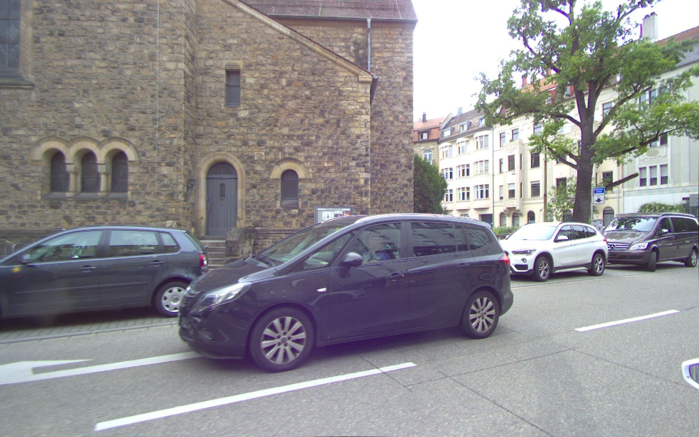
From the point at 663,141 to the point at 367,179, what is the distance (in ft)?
117

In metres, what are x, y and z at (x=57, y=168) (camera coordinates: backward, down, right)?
(-12.67, -1.79, -10.42)

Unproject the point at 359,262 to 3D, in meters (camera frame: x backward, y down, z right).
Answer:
(-4.08, 0.45, 0.08)

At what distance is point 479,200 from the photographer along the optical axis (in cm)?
5315

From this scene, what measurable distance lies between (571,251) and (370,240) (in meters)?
8.48

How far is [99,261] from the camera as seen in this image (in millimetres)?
5319

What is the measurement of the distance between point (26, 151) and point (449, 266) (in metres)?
14.6

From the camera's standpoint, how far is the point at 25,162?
12.1 m

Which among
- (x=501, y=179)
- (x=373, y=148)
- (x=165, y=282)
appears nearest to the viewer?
(x=165, y=282)

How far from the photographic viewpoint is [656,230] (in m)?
12.6

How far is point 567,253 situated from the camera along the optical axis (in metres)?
10.3

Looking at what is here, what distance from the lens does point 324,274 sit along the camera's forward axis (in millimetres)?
3921

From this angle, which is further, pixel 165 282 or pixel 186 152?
pixel 186 152

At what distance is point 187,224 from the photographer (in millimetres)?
12967

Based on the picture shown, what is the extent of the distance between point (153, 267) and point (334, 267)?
132 inches

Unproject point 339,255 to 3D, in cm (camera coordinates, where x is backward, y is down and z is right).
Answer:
(-415, 38, -14)

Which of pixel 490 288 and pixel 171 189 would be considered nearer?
pixel 490 288

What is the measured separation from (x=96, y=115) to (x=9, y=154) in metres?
3.10

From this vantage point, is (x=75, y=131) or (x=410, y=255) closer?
(x=410, y=255)

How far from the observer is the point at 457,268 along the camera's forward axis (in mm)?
4679

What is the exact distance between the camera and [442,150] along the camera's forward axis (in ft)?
198

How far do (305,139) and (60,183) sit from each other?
28.6 feet

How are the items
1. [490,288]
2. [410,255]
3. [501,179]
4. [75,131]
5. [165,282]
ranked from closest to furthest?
1. [410,255]
2. [490,288]
3. [165,282]
4. [75,131]
5. [501,179]
